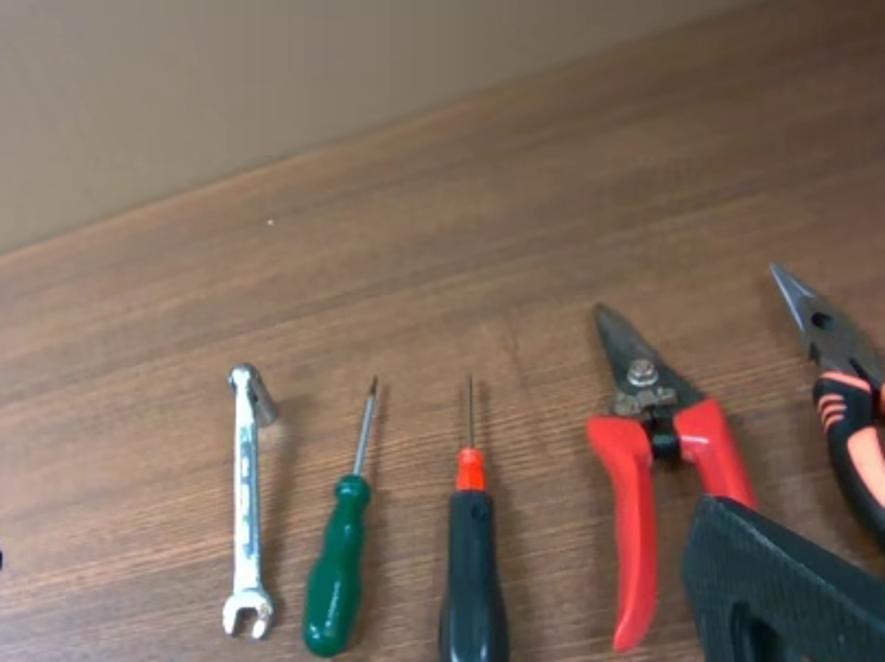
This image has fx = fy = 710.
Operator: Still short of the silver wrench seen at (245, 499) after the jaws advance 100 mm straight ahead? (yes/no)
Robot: Yes.
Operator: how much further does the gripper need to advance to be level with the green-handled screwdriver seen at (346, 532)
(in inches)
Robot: Still 5.5 in.
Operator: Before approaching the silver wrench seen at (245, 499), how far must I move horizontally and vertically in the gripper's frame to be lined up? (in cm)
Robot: Aligning the claw with the silver wrench seen at (245, 499) in the gripper's frame takes 4.2 cm to the left and 15.1 cm down.
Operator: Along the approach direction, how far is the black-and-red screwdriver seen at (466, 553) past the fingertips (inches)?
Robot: 4.6 in more.
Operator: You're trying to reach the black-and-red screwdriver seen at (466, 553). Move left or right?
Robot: Should be right.
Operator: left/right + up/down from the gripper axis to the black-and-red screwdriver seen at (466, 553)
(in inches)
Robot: Go 1.8 in to the right and 5.1 in down.
